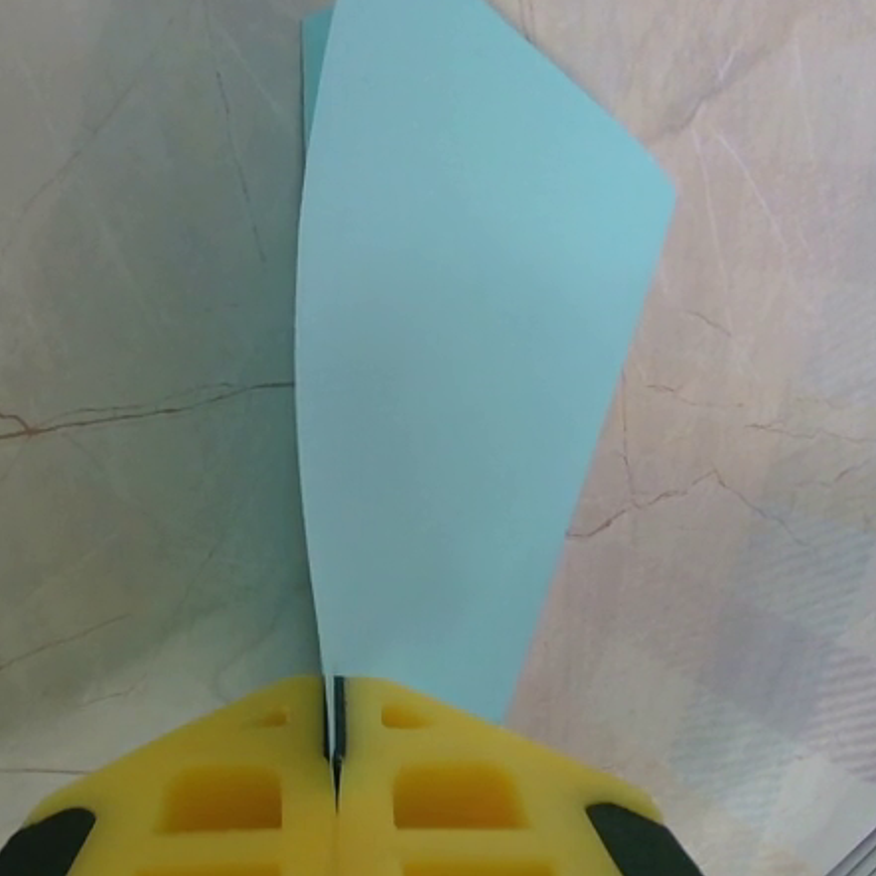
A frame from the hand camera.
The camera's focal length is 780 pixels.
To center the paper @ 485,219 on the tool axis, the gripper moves 23 millimeters right and 49 millimeters up.
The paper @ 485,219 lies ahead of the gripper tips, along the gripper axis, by 52 millimeters.
